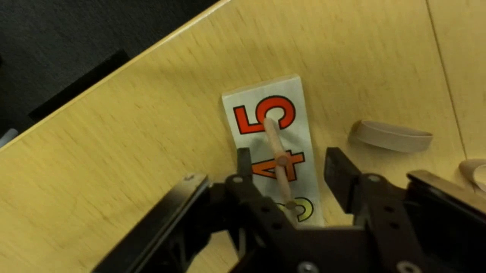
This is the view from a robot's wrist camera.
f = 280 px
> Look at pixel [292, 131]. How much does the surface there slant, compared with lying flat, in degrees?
4°
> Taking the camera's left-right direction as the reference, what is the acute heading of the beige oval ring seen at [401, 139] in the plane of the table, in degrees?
9°
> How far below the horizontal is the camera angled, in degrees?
63°
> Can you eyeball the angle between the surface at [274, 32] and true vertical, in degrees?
90°
